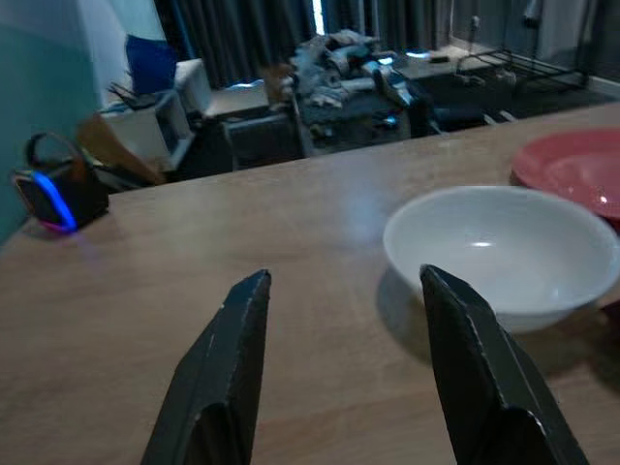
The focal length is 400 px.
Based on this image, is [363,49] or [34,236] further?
[363,49]

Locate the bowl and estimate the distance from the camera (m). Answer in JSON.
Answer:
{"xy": [502, 247], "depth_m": 0.331}

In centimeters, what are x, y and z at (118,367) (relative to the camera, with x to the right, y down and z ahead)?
(-14.9, 10.2, 29.8)

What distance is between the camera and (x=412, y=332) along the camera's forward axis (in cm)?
28.7

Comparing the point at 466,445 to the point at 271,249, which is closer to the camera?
the point at 466,445

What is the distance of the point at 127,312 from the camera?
35.1 centimetres

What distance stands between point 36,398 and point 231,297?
0.284 metres

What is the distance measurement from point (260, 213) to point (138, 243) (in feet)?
0.469

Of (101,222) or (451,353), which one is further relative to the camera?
(101,222)

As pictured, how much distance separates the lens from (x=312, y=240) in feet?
1.318

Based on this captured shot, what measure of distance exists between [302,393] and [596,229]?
23.2cm

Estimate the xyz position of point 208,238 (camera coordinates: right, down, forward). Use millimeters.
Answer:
(-117, 7, 436)

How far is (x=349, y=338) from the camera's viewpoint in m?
0.291

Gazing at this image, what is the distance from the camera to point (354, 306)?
31.7 centimetres

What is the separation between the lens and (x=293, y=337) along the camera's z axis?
0.298m

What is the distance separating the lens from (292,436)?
0.770 feet

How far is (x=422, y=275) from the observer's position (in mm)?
110

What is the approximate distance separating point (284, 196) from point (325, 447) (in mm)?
318
